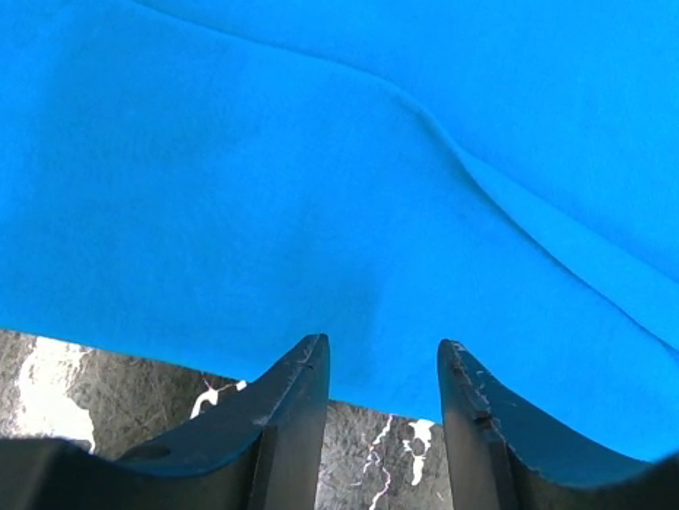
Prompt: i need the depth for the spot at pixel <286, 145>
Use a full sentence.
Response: The spot at pixel <286, 145> sits 20.0 centimetres from the camera.

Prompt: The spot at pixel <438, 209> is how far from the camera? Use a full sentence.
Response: The depth of the spot at pixel <438, 209> is 21.1 centimetres.

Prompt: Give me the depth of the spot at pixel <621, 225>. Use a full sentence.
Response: The distance between the camera and the spot at pixel <621, 225> comes out to 22.7 centimetres.

